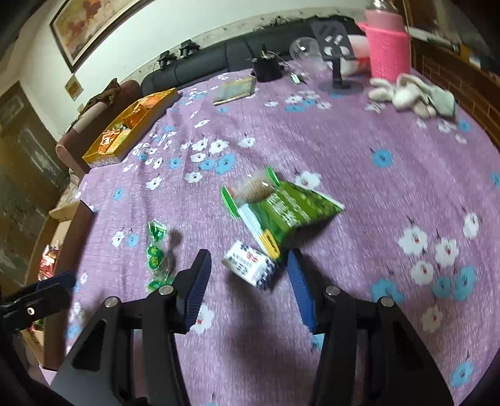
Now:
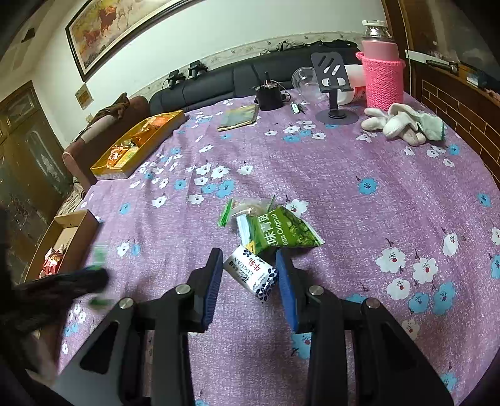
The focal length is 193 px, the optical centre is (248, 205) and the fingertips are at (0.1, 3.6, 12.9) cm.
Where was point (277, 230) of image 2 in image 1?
[293, 208]
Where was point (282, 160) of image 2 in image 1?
[287, 130]
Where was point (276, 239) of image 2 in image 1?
[296, 218]
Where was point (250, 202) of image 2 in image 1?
[255, 178]
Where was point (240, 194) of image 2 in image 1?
[243, 169]
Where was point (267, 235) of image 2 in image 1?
[285, 217]
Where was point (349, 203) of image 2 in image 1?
[365, 176]
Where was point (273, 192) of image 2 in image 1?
[279, 164]
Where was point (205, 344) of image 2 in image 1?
[213, 343]
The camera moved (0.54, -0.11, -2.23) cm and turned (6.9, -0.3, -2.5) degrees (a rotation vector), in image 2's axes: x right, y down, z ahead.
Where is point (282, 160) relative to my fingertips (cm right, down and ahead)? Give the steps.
In image 1: (287, 130)
Lens distortion: small
Without the rotation = (287, 130) rotated by (-6.9, 0.3, 2.5) degrees = (289, 157)
Shift in x = 289 - 282 = 7 px, too small to triangulate
Depth ≈ 24.0 cm
Right of the camera ≈ 4.4 cm
Down from the camera ≈ -5.8 cm
Offset = (right, down, depth) - fingertips = (4.4, -5.8, 24.0) - (0.1, 3.6, 12.9) = (4.3, -9.4, 11.1) cm
Between the fingers? no
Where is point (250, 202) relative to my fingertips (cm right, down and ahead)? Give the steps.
In image 1: (255, 178)
Lens distortion: small
Without the rotation = (255, 178) rotated by (-6.9, 0.3, 2.5) degrees = (257, 202)
Shift in x = 257 - 250 = 7 px, too small to triangulate
Depth ≈ 19.0 cm
Right of the camera = (x - centre x) · depth / focal length = (250 - 248) · 19.0 / 193 = 0.2 cm
Down from the camera = (y - centre y) · depth / focal length = (202 - 205) · 19.0 / 193 = -0.3 cm
Offset = (right, down, depth) - fingertips = (0.2, -0.3, 19.0) - (0.1, 3.6, 12.9) = (0.1, -3.9, 6.1) cm
Between the fingers? no
